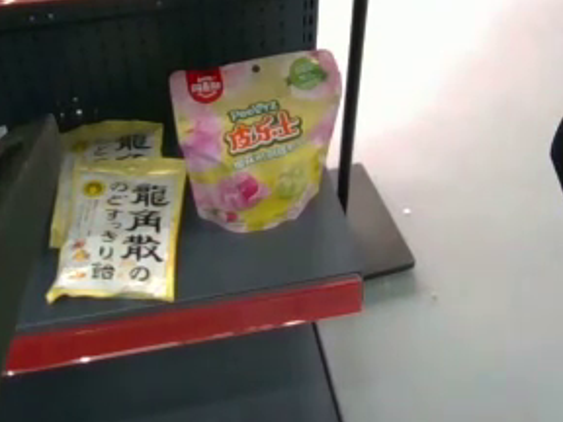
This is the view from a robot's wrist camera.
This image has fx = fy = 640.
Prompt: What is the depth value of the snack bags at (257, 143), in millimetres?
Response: roughly 670 millimetres

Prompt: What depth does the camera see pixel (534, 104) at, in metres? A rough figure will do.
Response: roughly 1.78 metres

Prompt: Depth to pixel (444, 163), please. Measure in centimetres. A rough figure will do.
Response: roughly 163 centimetres

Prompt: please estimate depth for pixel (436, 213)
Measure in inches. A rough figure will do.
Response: roughly 60 inches

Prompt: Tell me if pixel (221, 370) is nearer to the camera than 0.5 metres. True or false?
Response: false

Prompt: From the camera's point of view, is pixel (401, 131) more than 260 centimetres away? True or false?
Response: false

